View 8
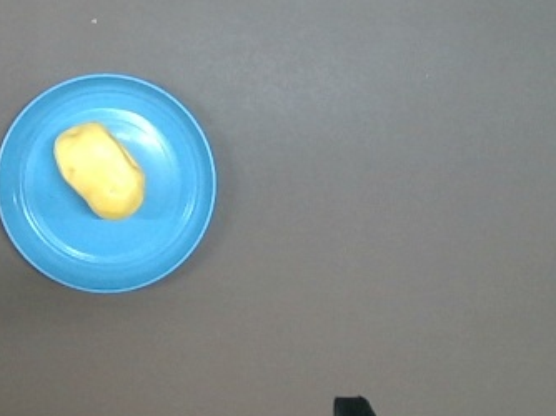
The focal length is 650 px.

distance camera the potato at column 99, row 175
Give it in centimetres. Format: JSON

{"value_cm": 54.3}

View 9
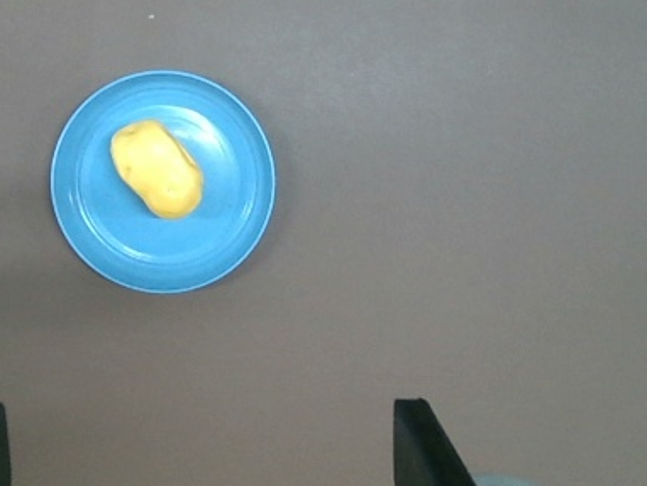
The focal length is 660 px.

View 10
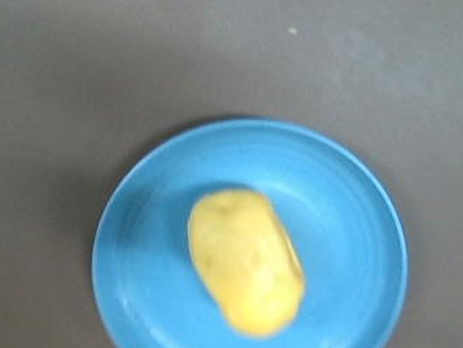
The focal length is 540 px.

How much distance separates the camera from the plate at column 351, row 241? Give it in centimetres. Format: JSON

{"value_cm": 34.0}

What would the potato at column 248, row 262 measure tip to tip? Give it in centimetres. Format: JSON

{"value_cm": 8.9}

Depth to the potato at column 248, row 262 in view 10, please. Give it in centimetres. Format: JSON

{"value_cm": 30.2}

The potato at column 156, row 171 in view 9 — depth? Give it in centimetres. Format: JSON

{"value_cm": 54.4}

